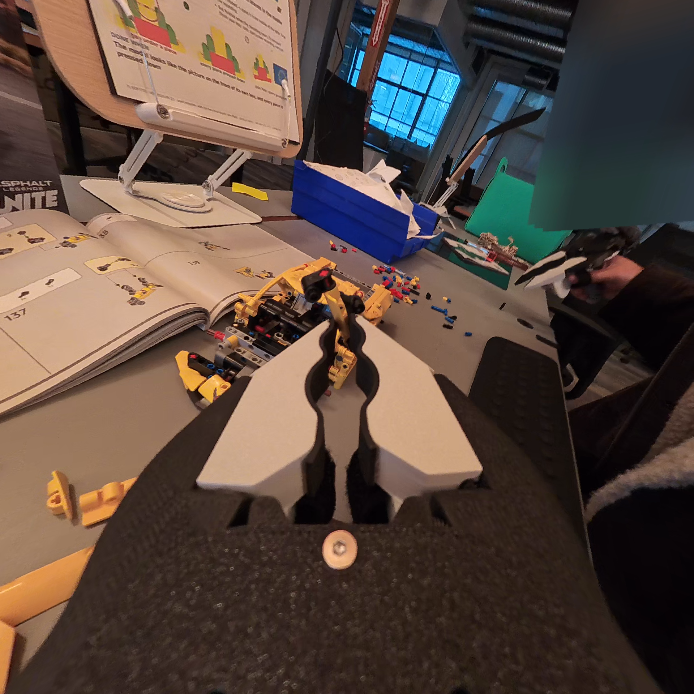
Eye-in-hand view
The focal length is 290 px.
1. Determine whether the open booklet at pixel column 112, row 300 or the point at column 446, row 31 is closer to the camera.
the open booklet at pixel column 112, row 300
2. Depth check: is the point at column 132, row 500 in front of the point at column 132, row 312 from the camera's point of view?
yes
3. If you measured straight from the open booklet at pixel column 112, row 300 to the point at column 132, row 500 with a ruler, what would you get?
0.22 m
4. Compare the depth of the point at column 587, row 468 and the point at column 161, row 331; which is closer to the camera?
the point at column 161, row 331
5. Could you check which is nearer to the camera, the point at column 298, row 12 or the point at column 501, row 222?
the point at column 501, row 222
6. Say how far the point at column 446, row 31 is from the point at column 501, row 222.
5.32 m
